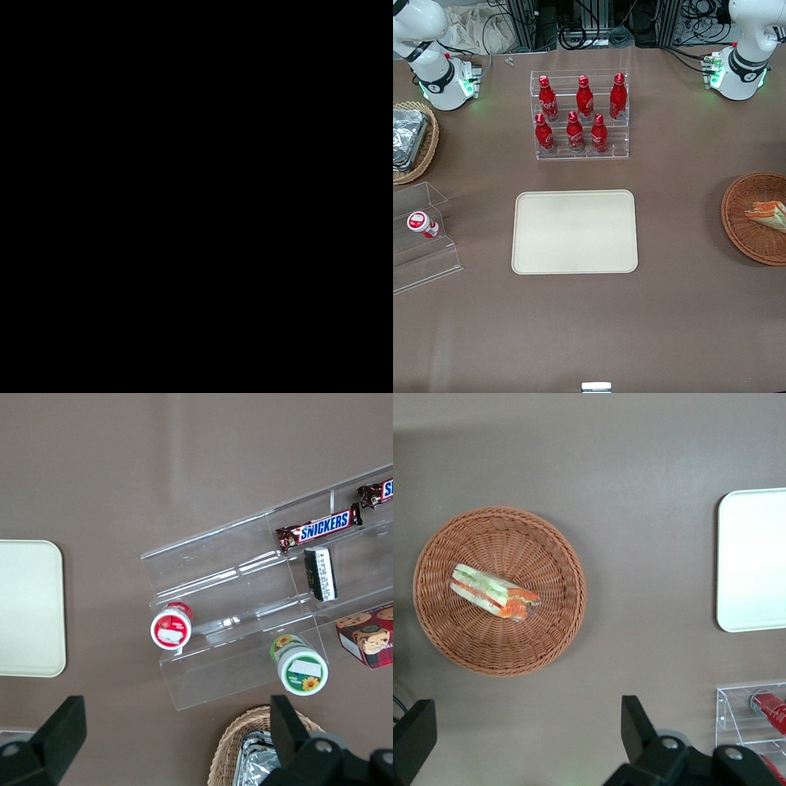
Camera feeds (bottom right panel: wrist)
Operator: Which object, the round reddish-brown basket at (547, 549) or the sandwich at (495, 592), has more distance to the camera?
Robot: round reddish-brown basket
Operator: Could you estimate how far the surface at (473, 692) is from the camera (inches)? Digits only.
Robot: 24.2
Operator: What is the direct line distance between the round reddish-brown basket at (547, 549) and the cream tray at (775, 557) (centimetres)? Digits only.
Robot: 43.1
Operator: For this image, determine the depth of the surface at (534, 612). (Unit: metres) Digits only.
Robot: 0.582
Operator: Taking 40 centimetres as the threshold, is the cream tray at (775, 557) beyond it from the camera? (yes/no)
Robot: yes
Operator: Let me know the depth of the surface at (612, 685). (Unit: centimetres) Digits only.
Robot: 64.0
